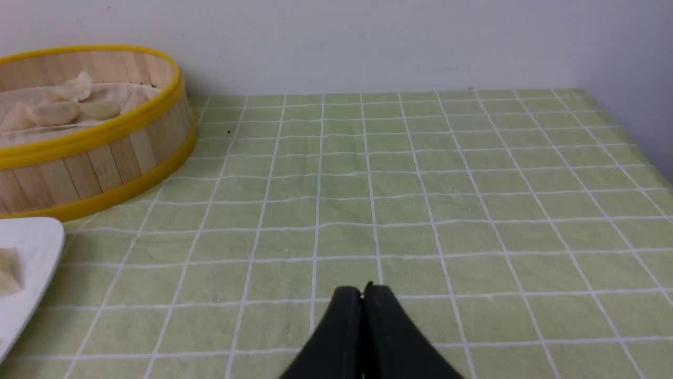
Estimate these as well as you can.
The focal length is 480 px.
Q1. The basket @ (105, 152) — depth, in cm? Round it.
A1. 40

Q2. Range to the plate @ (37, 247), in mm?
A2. 355

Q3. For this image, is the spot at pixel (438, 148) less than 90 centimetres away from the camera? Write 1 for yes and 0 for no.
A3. 1

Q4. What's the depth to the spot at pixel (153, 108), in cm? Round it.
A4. 43

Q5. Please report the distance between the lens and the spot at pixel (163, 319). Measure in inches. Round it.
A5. 12

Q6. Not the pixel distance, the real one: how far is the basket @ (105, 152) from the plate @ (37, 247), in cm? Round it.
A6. 9

